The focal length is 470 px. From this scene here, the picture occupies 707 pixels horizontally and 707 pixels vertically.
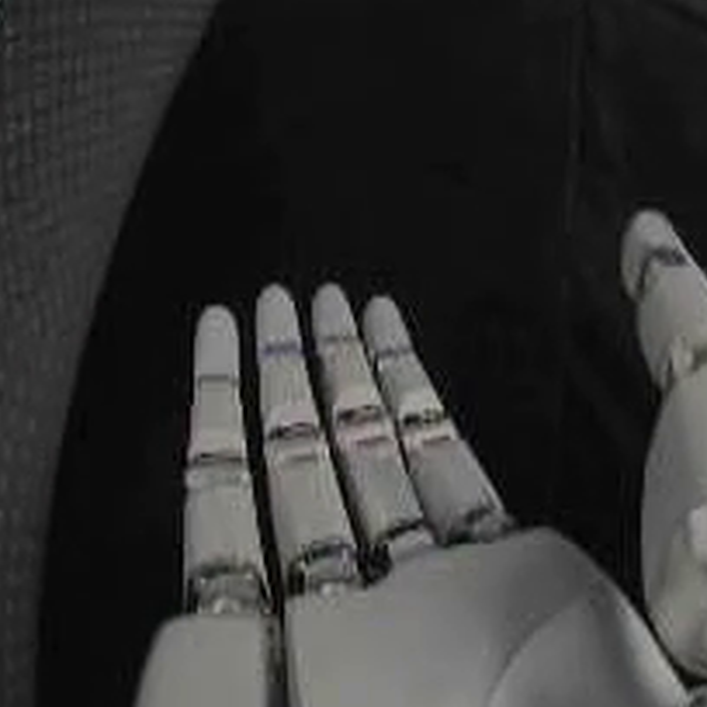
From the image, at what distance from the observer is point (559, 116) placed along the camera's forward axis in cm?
61.2

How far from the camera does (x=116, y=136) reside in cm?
23.5

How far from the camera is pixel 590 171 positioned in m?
0.59

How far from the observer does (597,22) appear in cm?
65.3

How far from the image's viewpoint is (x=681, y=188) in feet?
1.90

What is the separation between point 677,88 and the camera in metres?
0.62

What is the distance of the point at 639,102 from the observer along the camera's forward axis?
0.61m
